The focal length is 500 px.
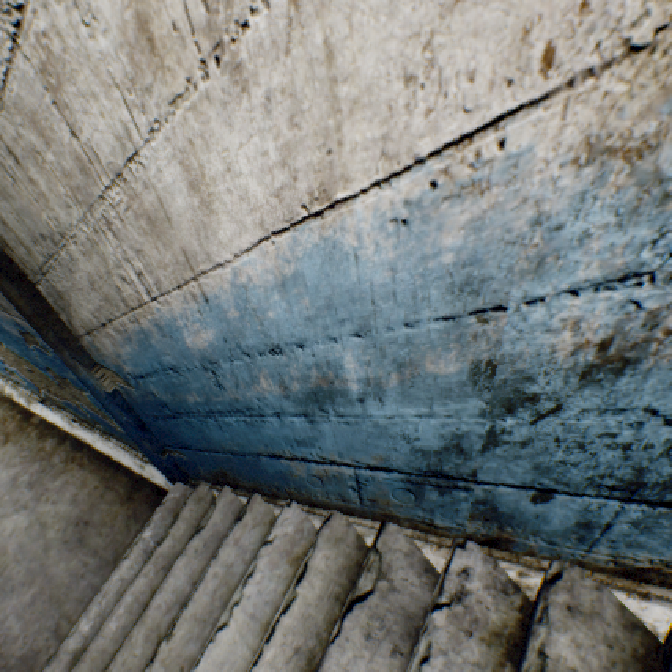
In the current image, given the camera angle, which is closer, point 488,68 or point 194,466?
point 488,68

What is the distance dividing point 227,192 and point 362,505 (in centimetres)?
134

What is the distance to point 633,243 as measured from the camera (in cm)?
63

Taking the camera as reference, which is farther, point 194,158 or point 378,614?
point 378,614

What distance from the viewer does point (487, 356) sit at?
92 cm

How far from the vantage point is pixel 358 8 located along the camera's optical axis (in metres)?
0.56

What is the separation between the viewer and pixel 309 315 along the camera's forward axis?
1.08m

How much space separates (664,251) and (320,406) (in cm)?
94

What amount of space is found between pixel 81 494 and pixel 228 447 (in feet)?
6.38

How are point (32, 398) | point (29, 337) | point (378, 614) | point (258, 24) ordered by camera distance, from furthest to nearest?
point (32, 398) > point (29, 337) > point (378, 614) > point (258, 24)

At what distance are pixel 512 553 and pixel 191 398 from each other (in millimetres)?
1197

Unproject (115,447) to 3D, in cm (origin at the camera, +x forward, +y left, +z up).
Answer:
(351, 160, -80)

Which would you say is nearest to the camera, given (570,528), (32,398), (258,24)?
(258,24)

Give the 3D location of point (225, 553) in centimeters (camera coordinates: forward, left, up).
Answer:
(236, 53, -102)

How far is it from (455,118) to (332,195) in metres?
0.24

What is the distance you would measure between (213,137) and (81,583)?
3.25 meters

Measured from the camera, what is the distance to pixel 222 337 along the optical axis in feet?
4.50

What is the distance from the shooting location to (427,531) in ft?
5.71

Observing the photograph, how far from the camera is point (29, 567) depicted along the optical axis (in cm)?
316

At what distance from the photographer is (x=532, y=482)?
1.17 metres

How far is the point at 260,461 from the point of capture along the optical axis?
210cm

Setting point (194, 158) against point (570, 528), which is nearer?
point (194, 158)

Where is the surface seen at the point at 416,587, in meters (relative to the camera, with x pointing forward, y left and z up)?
(1.71, -0.25, -0.82)
